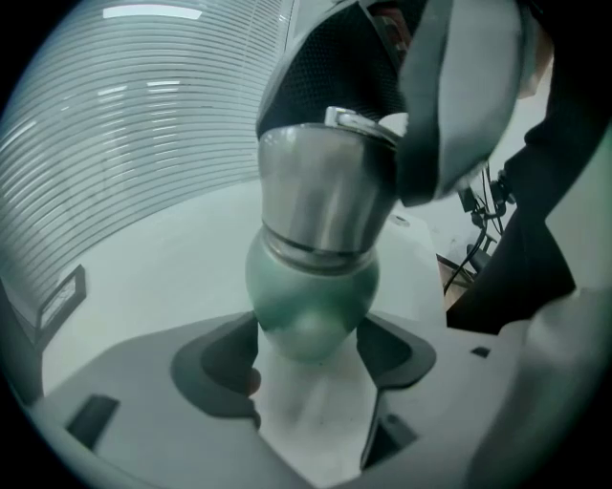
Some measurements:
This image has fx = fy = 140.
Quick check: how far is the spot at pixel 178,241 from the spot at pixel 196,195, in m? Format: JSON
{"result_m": 0.254}
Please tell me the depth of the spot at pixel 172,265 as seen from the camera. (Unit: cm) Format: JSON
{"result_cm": 15.7}
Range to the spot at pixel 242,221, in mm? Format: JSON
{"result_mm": 267}
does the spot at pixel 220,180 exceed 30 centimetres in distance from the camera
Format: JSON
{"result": true}
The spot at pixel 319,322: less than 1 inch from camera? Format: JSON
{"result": false}
